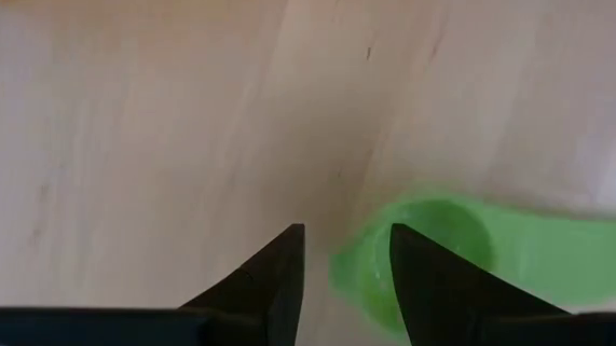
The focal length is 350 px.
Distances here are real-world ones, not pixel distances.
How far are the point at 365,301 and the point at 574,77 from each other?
0.409ft

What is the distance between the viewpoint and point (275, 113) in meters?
0.135

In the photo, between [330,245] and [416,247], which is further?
[330,245]

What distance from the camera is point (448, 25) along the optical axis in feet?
0.438

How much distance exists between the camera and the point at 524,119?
0.139m

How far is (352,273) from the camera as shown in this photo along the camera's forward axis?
144mm

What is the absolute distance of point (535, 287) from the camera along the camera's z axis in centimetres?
14.7

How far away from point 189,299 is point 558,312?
12.7 cm

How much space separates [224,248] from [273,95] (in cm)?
6.4

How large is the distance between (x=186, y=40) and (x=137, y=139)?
0.042 m

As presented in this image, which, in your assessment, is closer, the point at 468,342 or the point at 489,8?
the point at 468,342

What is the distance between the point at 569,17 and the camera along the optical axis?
0.442ft

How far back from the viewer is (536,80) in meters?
0.137

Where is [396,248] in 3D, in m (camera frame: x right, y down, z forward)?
(0.025, 0.021, 0.098)

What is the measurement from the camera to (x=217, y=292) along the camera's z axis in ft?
0.208

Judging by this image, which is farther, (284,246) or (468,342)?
(284,246)

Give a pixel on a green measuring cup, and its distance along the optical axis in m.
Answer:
(483,252), 0.144 m

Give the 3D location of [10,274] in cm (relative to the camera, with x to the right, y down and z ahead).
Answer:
(-11.8, 4.0, 13.8)
